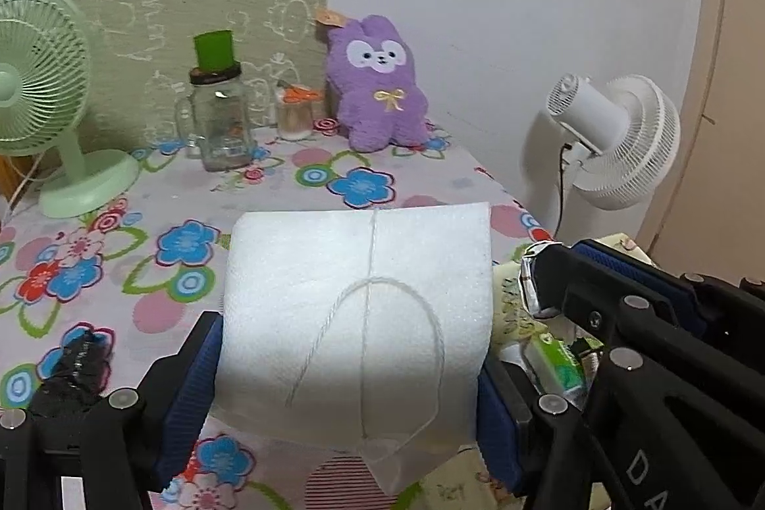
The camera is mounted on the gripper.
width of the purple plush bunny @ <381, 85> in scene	11.8 centimeters
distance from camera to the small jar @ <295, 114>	58.7 centimeters
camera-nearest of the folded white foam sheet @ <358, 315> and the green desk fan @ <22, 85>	the folded white foam sheet
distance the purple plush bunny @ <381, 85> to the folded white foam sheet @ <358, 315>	49.8 centimeters
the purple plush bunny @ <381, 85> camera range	54.6 centimeters
